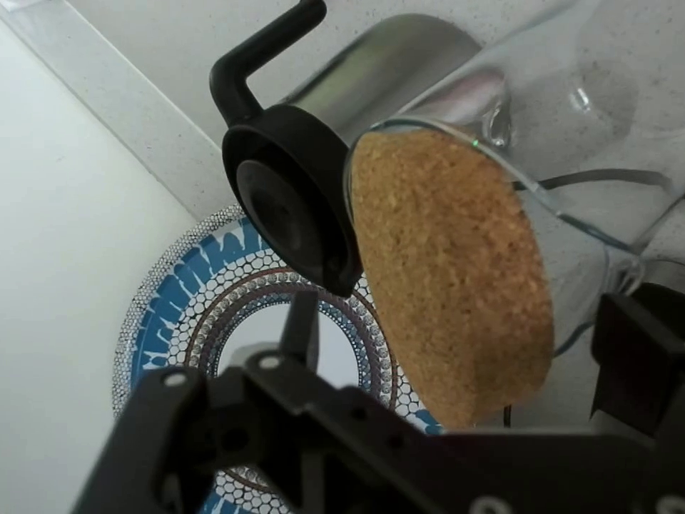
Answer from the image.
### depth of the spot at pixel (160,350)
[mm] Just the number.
651

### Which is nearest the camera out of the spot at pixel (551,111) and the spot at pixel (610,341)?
spot at pixel (610,341)

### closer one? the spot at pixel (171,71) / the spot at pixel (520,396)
spot at pixel (520,396)

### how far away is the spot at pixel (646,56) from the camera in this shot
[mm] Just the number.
303

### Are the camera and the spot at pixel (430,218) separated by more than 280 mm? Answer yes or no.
No.

